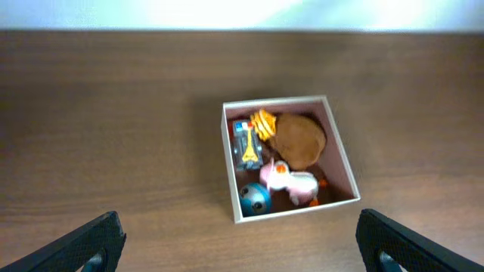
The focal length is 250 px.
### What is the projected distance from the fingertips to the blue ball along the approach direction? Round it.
24 centimetres

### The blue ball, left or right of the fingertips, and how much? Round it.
right 2 centimetres

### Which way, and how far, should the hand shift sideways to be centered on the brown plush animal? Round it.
right 10 centimetres

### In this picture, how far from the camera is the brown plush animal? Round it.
42 centimetres

